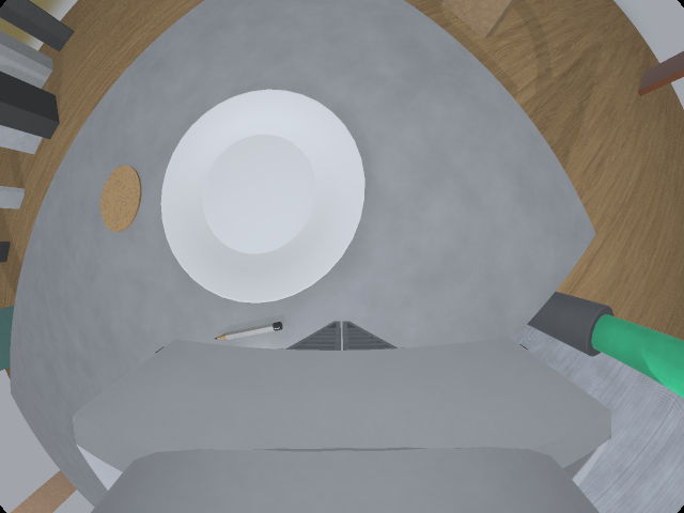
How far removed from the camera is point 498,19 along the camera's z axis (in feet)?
2.221

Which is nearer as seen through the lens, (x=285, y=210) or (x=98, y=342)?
(x=285, y=210)

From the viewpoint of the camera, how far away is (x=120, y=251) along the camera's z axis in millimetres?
299

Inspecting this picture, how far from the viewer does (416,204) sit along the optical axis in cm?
28.8

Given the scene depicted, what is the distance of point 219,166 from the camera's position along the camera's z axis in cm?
28.5

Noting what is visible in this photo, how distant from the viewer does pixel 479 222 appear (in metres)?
0.287

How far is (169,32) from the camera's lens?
0.275 meters

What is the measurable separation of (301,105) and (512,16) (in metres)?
1.668

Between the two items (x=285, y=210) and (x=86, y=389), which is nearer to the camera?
(x=285, y=210)

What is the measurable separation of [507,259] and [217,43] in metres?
0.519

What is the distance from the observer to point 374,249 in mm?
292

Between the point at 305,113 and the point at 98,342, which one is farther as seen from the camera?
the point at 98,342

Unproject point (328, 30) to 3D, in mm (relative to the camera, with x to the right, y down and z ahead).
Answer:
(-19, -318, 274)

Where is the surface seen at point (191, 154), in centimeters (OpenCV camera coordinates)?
(-18.7, -12.7, 27.4)

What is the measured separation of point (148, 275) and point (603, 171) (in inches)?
72.57

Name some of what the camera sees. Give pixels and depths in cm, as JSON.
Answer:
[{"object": "pencil", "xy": [251, 331], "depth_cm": 29.1}, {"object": "coaster", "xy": [121, 198], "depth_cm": 29.0}, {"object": "plate", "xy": [263, 196], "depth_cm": 28.7}]

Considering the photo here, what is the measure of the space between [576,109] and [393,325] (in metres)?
1.577

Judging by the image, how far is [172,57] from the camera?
0.279 m
